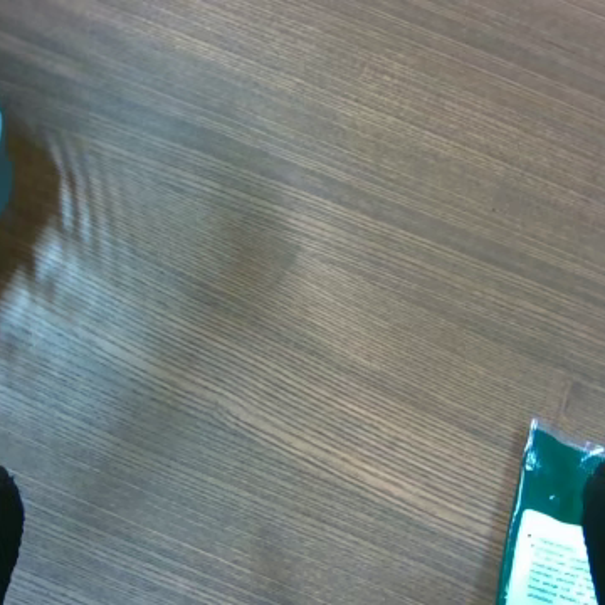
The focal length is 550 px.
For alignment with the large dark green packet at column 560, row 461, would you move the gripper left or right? right
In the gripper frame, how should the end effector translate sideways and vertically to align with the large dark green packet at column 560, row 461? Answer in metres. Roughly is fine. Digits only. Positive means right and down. [0.13, 0.12]
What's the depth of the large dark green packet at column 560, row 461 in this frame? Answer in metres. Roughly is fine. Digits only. 0.27
